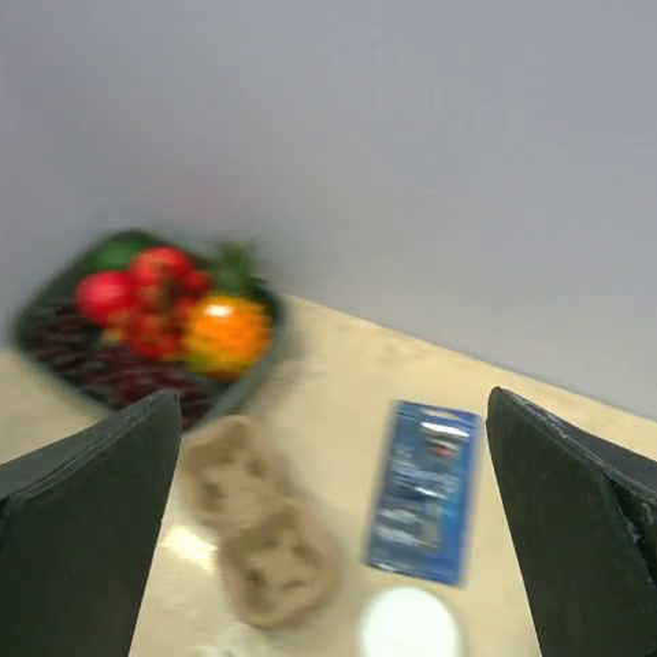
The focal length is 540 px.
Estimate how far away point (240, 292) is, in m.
0.680
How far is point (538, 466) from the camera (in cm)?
11.1
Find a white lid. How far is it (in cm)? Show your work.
Pixel: (404, 622)
Edge pixels: (360, 621), (455, 621)
Size in pixels = 455 - 360 = 95 px
Physical size ~ 9.0 cm
Distance = focal length * physical size / size in pixels = 540 * 9.0 / 95 = 51.2 cm
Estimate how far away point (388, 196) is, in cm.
55.7
